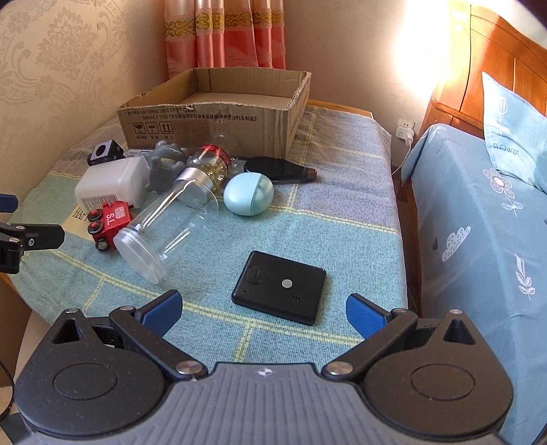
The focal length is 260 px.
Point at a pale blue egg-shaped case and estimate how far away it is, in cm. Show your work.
Pixel: (249, 193)
Edges: (223, 192), (273, 196)
Apparent span = √((273 − 223)² + (196 − 192)²) = 50 px
True span ≈ 5.1 cm
Depth = focal length × true span / apparent span = 260 × 5.1 / 50 = 26.5 cm
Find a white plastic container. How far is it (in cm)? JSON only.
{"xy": [109, 183], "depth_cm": 23.7}
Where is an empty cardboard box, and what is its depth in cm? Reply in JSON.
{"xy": [219, 116], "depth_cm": 28.0}
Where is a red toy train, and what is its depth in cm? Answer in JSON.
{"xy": [108, 223], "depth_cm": 21.4}
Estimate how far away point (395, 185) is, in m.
1.077
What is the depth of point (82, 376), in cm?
4.3
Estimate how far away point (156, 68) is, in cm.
55.2
